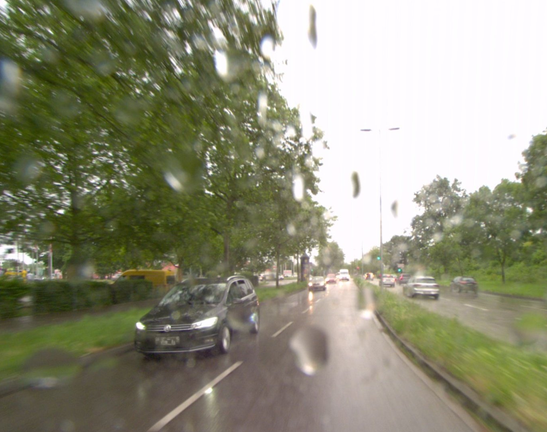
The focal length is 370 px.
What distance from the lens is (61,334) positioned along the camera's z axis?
11.8 metres

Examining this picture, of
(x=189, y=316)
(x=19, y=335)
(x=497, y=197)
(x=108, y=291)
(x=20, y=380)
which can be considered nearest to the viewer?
(x=20, y=380)

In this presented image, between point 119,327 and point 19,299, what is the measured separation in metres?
8.83

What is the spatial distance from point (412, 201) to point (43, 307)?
72558mm

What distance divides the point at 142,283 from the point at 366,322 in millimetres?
18541

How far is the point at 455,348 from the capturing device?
4786mm

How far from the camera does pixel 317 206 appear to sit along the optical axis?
1557 inches

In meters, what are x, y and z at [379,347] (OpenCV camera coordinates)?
(2.49, 3.04, 7.92)

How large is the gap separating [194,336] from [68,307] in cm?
1575

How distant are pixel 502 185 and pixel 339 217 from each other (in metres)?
16.4

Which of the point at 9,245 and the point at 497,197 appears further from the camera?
the point at 497,197

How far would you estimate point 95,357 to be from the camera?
25.5 feet

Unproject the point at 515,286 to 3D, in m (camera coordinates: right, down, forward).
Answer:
(23.22, 6.47, 31.57)

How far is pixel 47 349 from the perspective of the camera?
8933 millimetres

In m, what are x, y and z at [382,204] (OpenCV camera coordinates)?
(6.66, -0.65, 21.62)

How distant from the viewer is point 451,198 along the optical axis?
229ft

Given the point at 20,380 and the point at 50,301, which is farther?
the point at 50,301

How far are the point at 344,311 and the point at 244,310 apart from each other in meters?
8.02

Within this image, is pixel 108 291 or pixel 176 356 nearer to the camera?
pixel 176 356

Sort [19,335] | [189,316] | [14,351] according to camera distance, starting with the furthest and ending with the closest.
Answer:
[19,335] > [14,351] > [189,316]

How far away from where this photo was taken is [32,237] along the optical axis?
2509cm

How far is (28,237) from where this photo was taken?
24934 mm

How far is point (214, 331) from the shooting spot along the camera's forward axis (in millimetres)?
7240
